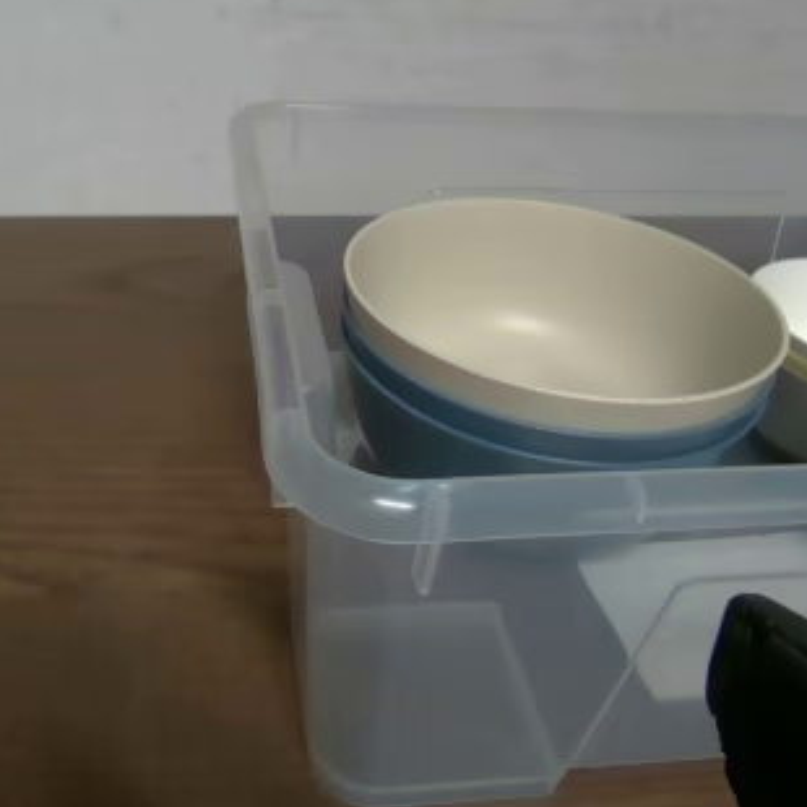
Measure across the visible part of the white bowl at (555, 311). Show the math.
Real span ≈ 16.0 cm
Opposite edges: (345, 273), (781, 360)
Span in pixels = √((781 - 345)² + (360 - 273)²) = 445 px
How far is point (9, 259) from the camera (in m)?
0.54
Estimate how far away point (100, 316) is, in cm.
48.5
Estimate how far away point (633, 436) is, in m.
0.27
